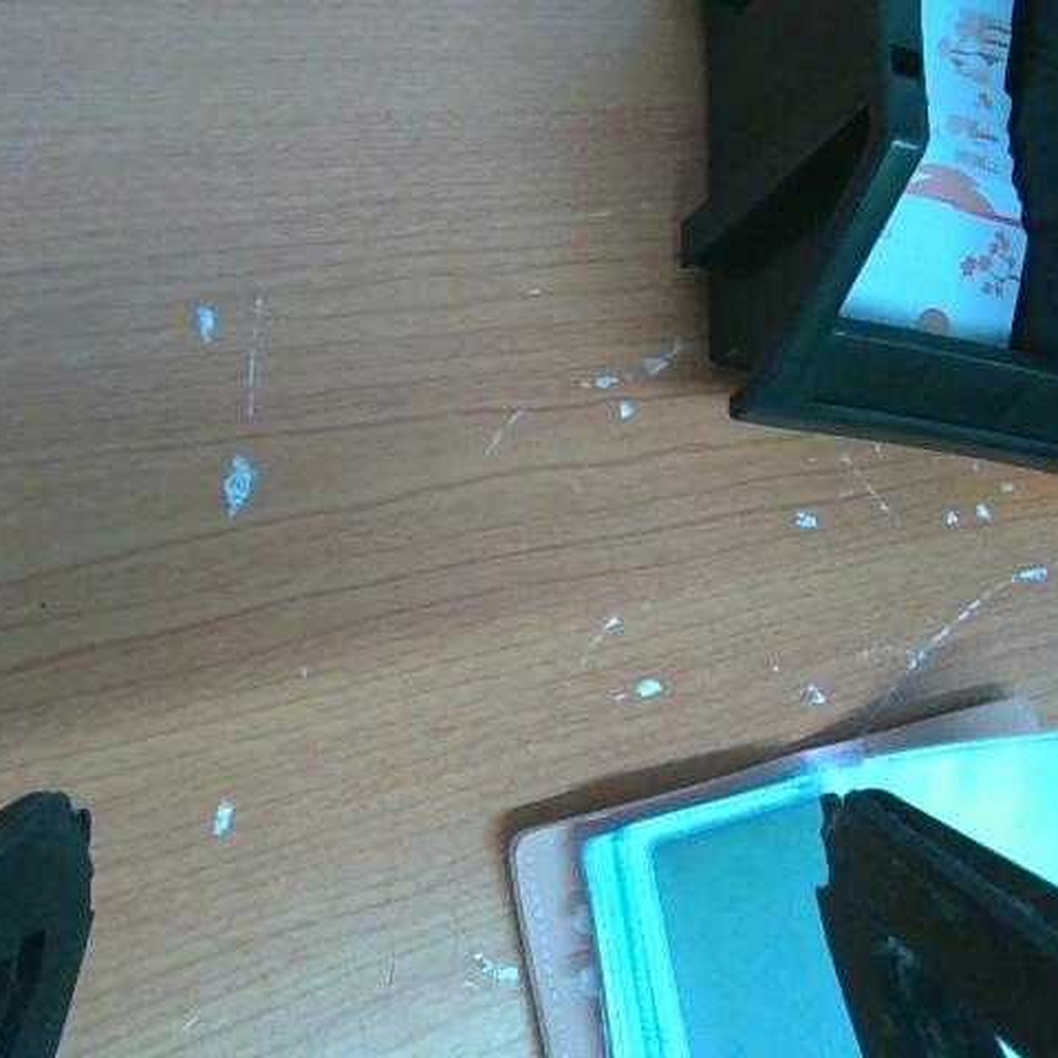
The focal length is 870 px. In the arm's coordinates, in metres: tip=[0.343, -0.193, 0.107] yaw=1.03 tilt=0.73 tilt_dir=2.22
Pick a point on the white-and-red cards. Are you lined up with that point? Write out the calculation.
White-and-red cards: at (955, 201)
Spot straight below the gripper: (311, 796)
Error right in the picture ≈ 0.175 m
Error up in the picture ≈ 0.162 m
Picture right, in the arm's axes = (cos(yaw), sin(yaw)) = (cos(1.03), sin(1.03)) = (0.515, 0.857)
Picture up, in the arm's axes = (-sin(yaw), cos(yaw)) = (-0.857, 0.515)
Move = error right * picture right + error up * picture up = 0.175 * (0.515, 0.857) + 0.162 * (-0.857, 0.515) = (-0.049, 0.233) m
Goal = tip + move = (0.343, -0.193) + (-0.049, 0.233) = (0.294, 0.040) m
Length of the move = sqrt((-0.049)^2 + 0.233^2) = 0.238 m
Lined up (within 0.02 m)? 0.238 >= 0.02, so no
